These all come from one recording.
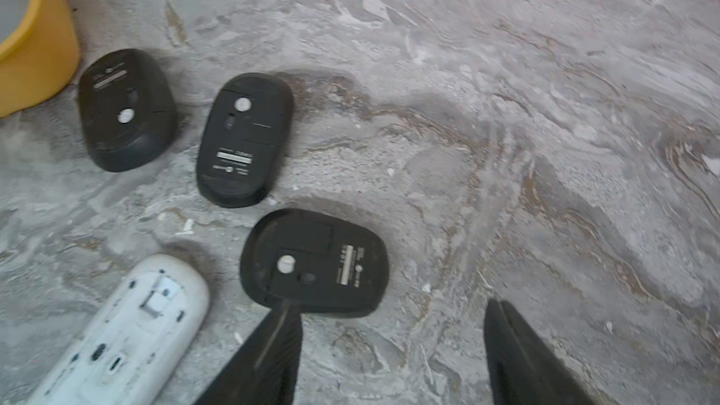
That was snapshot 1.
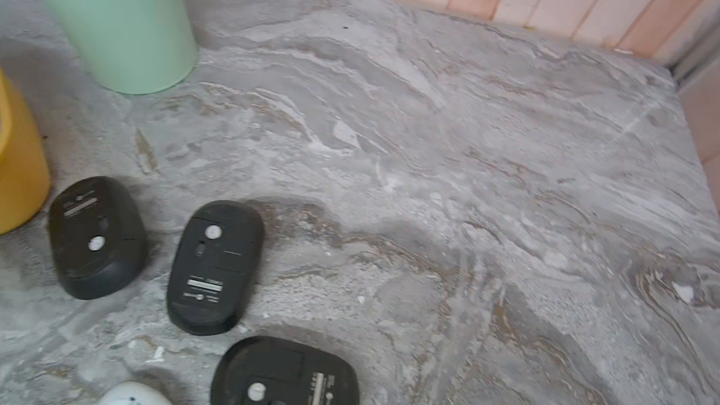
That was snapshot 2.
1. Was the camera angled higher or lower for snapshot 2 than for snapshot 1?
higher
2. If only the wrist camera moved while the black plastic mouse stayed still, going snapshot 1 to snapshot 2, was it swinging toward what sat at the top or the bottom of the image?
the top
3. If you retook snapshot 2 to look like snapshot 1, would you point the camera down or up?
down
